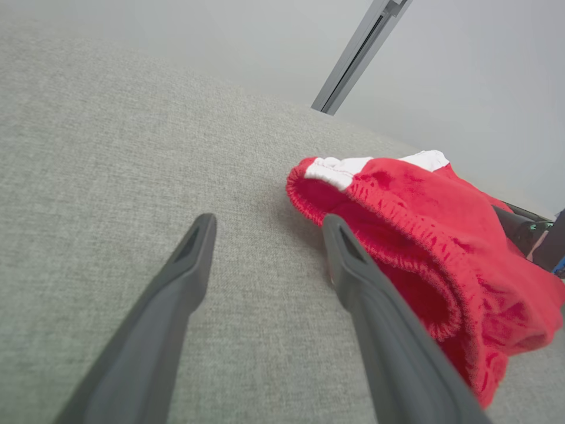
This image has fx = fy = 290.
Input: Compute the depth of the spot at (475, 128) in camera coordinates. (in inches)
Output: Looks like 29 inches.
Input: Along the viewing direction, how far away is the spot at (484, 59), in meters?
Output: I'd say 0.61 meters.
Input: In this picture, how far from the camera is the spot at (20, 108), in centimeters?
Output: Looks like 14 centimeters.
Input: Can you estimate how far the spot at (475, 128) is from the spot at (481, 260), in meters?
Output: About 0.78 meters apart.
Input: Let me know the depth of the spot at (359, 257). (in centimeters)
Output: The spot at (359, 257) sits about 9 centimeters away.
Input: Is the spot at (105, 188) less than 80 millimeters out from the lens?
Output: No
